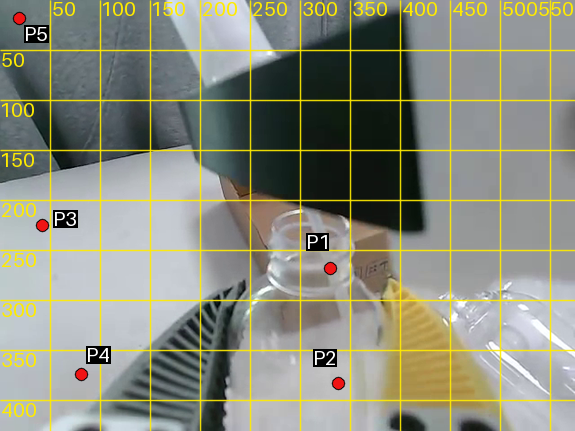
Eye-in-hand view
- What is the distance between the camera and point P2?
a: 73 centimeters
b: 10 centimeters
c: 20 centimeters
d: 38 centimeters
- b
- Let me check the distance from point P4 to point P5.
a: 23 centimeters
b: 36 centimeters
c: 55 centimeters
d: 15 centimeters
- b
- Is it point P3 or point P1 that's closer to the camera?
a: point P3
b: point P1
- b
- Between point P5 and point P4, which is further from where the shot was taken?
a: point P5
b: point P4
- a
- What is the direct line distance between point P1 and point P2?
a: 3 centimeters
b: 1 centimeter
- a
